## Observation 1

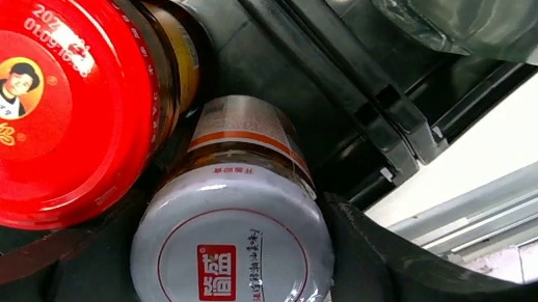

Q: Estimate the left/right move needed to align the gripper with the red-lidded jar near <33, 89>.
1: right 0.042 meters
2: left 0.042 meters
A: 2
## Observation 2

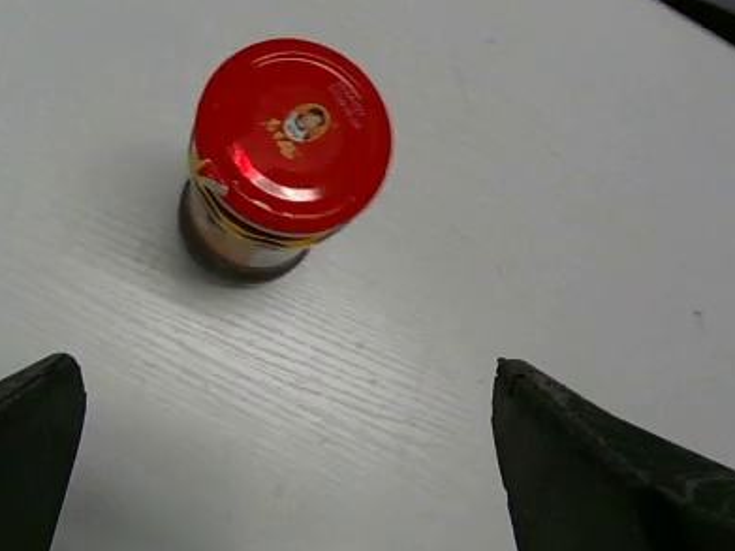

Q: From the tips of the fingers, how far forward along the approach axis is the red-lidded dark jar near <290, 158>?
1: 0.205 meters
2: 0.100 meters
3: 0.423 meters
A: 2
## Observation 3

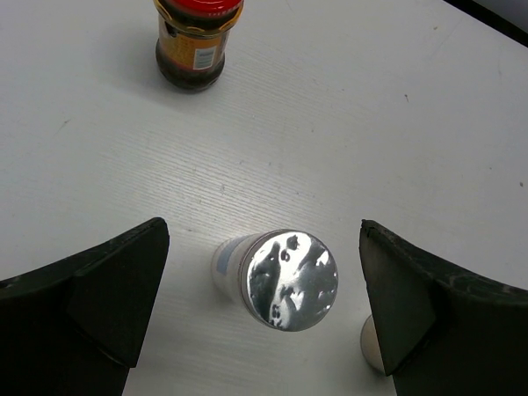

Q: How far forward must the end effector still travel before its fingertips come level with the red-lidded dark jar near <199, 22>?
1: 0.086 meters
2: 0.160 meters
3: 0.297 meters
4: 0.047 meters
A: 2
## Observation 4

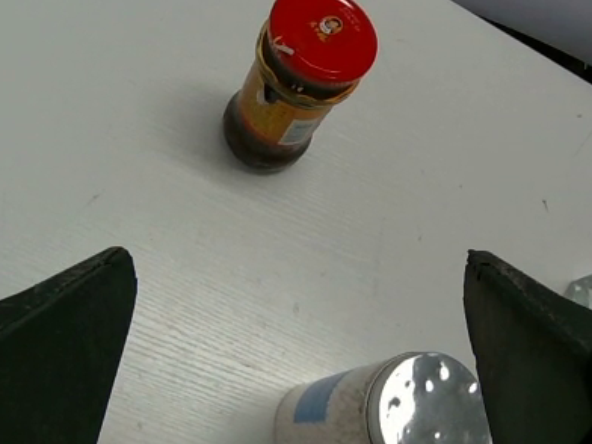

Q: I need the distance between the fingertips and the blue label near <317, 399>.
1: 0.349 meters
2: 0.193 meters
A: 2
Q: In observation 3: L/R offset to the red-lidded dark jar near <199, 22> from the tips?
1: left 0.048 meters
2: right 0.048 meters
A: 1
